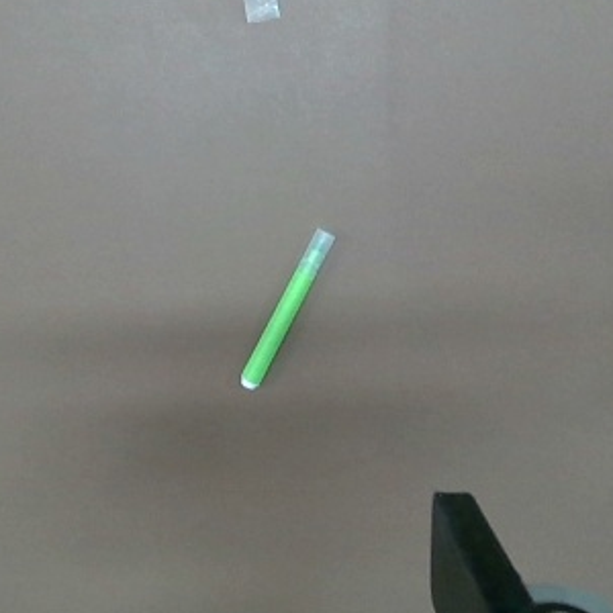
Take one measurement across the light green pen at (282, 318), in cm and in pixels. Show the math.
Actual size ≈ 13.3 cm
Opposite edges: (246, 388), (327, 232)
Size in the image = √((327 - 246)² + (388 - 232)²) = 176 px
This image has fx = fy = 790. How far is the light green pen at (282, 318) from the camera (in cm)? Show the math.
Distance = focal length × actual size / size in the image = 790 × 13.3 / 176 = 59.7 cm
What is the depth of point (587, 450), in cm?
60.8
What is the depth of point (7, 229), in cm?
60.0
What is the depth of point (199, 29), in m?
0.583
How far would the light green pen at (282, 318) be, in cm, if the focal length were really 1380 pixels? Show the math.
Distance = focal length × actual size / size in the image = 1380 × 13.3 / 176 = 104.3 cm
